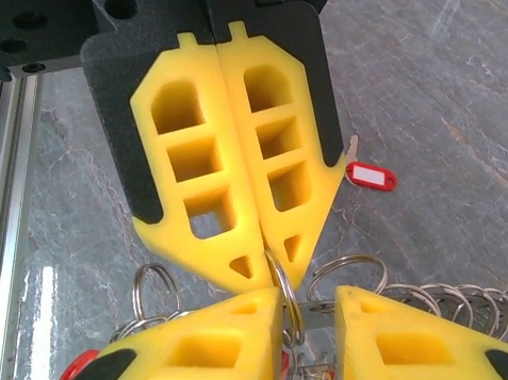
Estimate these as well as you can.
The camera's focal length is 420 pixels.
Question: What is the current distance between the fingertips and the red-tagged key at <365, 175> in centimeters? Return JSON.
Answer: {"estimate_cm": 29}

